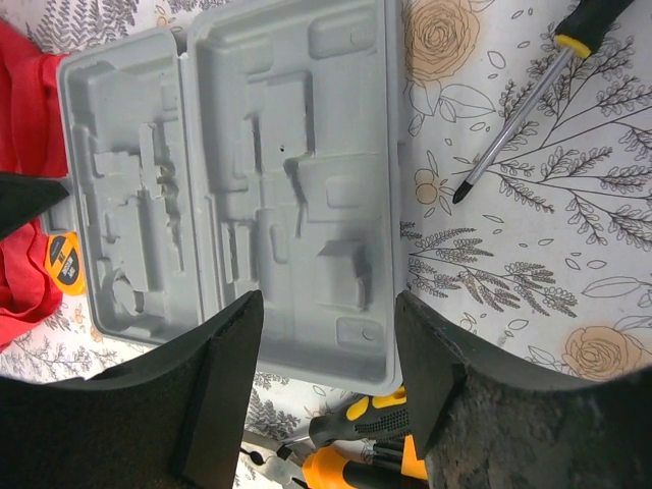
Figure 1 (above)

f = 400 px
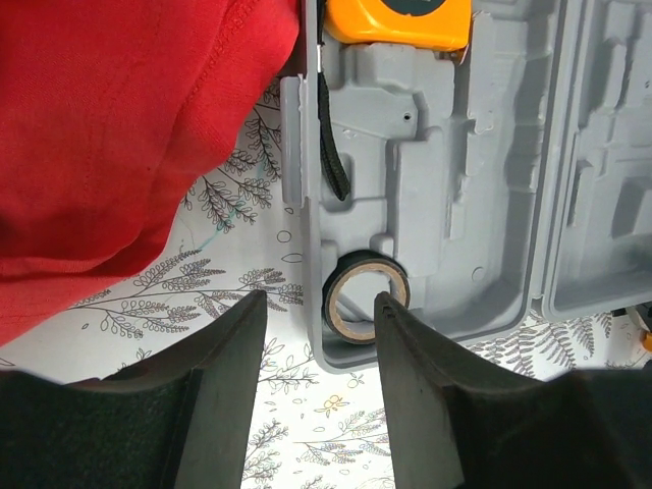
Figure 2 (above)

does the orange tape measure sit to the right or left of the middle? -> right
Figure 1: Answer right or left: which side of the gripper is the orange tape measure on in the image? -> left
